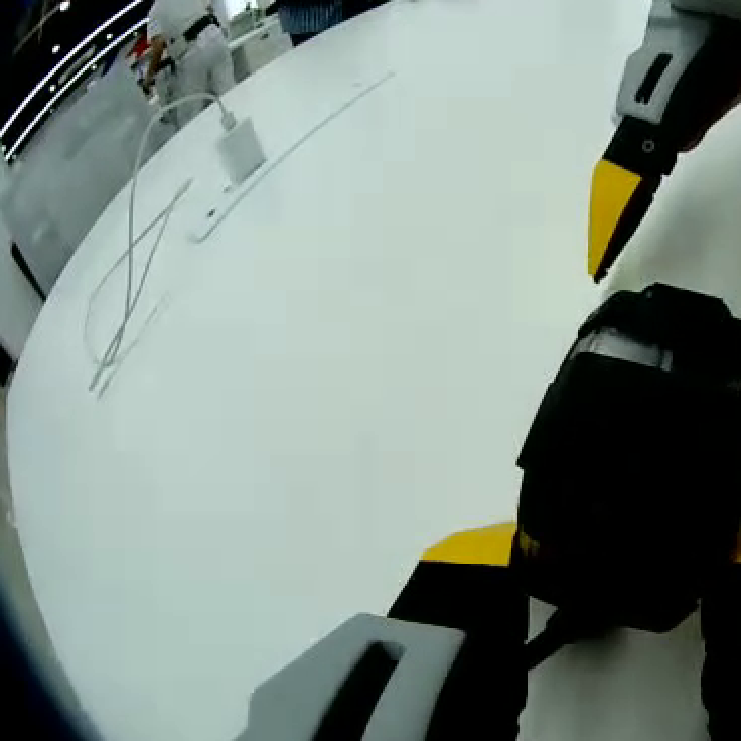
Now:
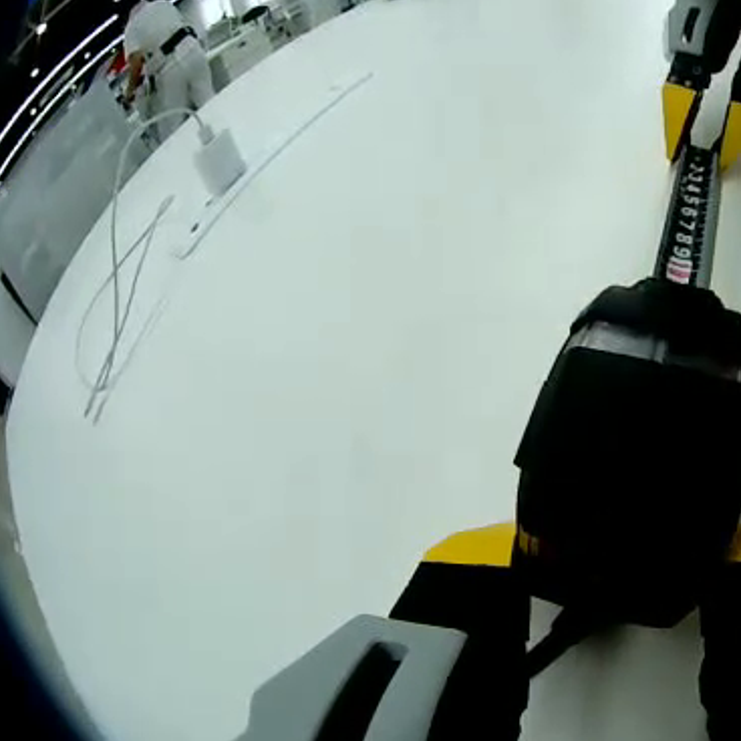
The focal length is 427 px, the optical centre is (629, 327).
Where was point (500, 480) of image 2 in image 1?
[500, 481]
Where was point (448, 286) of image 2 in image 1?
[463, 284]
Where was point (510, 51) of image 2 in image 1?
[532, 57]
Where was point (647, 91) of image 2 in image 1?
hidden
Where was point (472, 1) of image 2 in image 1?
[495, 6]
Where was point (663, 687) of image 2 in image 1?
[657, 688]
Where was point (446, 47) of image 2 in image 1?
[468, 50]
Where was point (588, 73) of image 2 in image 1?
[608, 83]
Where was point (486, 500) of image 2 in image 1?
[485, 500]
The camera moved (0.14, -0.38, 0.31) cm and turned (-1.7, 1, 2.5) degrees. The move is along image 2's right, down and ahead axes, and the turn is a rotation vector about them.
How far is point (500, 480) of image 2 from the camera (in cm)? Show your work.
Same point in image 1: (500, 481)
Lens distortion: too large to triangulate
Estimated depth ≈ 14.3 cm
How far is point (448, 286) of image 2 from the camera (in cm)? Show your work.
Same point in image 1: (463, 284)
Lens distortion: too large to triangulate
Estimated depth ≈ 19.2 cm
